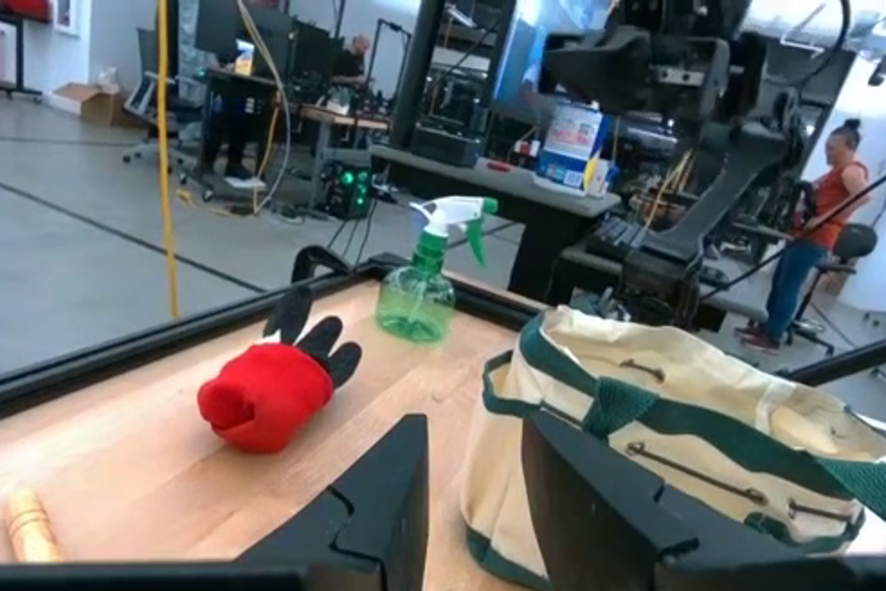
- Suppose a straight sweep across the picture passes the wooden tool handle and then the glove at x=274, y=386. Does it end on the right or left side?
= right
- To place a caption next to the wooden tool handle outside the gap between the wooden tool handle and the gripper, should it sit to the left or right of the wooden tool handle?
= left
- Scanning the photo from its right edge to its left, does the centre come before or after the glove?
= before
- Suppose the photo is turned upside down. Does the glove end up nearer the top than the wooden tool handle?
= no
